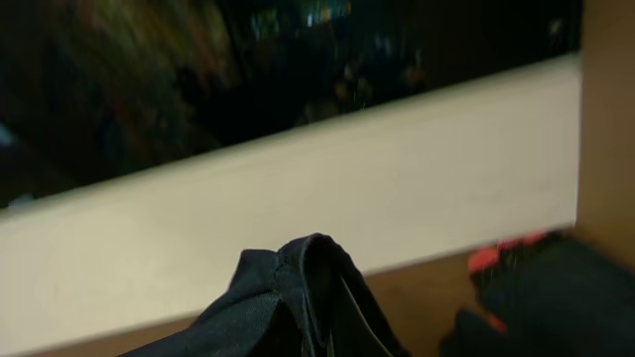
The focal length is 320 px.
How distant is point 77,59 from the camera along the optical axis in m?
0.93

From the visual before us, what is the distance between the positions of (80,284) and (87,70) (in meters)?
0.60

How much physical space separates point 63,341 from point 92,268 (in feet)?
0.89

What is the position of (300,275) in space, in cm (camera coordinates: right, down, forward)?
(-0.4, 2.7, 8.7)

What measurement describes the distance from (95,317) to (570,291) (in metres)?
1.05

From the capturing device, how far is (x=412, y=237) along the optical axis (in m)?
0.76

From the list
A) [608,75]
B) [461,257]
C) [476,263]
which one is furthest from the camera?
[461,257]

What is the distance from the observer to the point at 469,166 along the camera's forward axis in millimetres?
692

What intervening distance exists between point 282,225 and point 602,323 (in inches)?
22.82

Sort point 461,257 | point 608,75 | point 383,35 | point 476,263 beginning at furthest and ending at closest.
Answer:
point 383,35 → point 461,257 → point 476,263 → point 608,75

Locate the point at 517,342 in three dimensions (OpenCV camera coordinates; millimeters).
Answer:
(334, 273, 525)

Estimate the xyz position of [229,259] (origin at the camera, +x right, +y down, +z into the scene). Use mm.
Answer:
(-201, 195, 763)

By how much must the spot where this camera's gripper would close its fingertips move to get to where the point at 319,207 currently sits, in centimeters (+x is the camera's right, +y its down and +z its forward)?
(1.2, 3.4, 62.3)

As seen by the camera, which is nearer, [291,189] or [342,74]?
[291,189]

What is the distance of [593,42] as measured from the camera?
582 millimetres

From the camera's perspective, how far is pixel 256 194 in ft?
2.30

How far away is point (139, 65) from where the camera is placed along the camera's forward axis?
0.92 metres

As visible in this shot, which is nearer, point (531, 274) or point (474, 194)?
point (531, 274)

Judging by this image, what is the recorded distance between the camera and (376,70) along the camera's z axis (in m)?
0.84

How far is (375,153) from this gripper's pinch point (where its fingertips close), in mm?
598

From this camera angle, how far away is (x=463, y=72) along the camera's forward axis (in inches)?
31.21

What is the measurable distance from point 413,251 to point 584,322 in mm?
335

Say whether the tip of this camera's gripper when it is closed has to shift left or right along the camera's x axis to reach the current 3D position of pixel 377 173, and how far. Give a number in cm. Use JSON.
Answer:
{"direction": "right", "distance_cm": 13.5}

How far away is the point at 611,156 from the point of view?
1.976ft

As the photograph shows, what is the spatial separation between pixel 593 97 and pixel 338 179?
0.52m

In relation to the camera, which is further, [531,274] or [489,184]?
[489,184]

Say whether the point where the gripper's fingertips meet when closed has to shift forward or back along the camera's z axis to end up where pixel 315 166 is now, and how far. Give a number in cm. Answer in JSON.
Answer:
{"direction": "forward", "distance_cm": 58.4}
